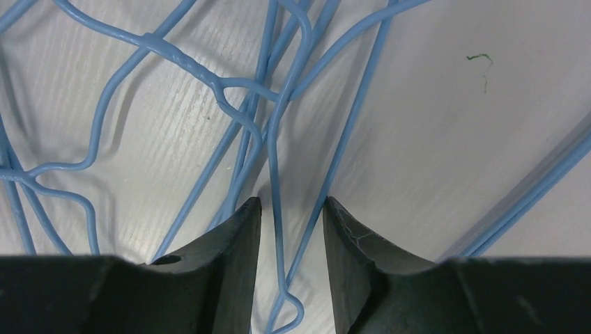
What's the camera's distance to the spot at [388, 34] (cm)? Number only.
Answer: 12.4
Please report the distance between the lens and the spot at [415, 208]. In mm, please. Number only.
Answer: 151
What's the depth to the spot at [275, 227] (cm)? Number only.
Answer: 15.8
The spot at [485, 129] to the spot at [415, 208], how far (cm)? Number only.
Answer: 4.8
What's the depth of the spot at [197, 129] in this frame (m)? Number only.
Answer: 0.143
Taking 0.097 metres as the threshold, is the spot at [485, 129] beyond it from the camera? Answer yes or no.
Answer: Yes
